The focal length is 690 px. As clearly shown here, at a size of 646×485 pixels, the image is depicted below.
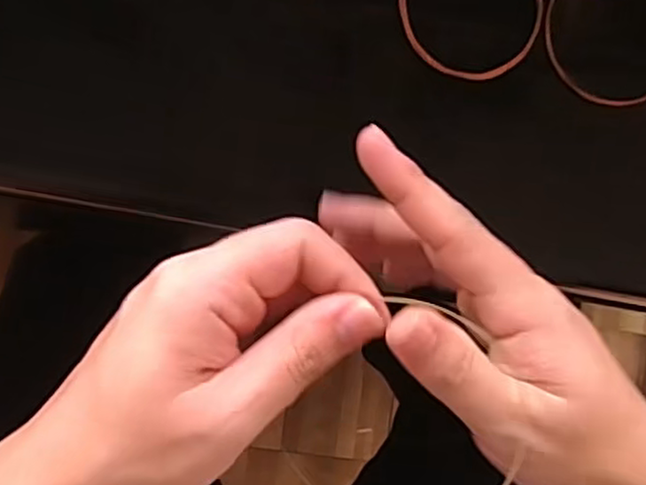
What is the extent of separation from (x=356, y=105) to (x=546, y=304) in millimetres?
466

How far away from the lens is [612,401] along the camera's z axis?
219mm

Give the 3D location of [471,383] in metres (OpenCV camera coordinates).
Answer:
(0.046, 0.044, 0.211)

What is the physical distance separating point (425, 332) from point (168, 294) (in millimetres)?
77

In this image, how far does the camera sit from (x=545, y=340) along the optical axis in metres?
0.22

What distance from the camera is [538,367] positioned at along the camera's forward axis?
217 mm

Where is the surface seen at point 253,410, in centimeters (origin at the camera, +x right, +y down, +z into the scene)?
(-2.0, 5.0, 20.2)

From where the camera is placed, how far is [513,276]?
0.22 m

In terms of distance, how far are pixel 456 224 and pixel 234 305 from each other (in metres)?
0.07

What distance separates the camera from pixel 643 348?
1175 millimetres

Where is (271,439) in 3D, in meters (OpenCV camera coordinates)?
(-0.077, 0.301, 1.031)

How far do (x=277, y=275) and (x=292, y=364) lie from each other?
2.8 centimetres

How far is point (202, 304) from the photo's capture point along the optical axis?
0.656ft

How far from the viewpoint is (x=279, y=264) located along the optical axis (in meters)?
0.21

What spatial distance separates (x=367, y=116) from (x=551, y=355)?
18.44 inches

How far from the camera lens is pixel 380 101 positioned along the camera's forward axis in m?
0.65

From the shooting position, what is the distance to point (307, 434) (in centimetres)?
105.2

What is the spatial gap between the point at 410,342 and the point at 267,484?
87.8 centimetres
